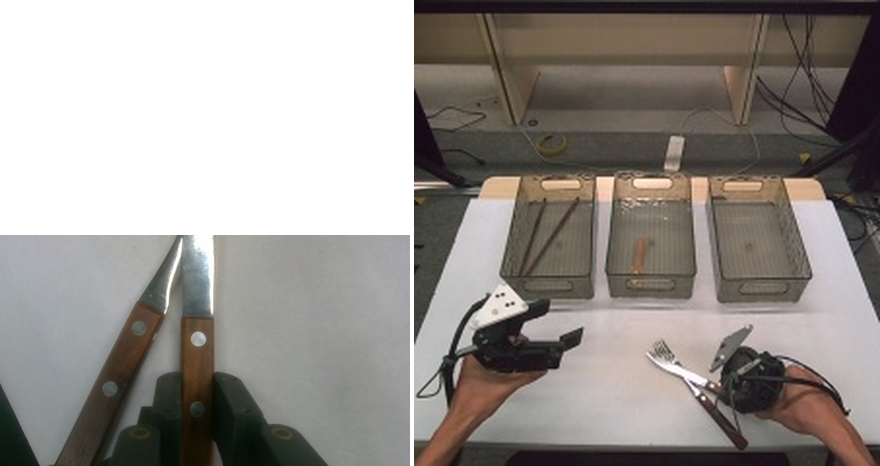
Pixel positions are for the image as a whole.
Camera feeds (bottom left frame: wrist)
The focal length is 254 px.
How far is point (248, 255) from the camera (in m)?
0.115
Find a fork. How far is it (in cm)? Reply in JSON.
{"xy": [120, 375], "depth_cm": 10.4}
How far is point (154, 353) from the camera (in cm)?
11.3
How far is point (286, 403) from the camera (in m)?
0.114
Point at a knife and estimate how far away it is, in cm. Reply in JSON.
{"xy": [196, 368], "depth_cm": 8.7}
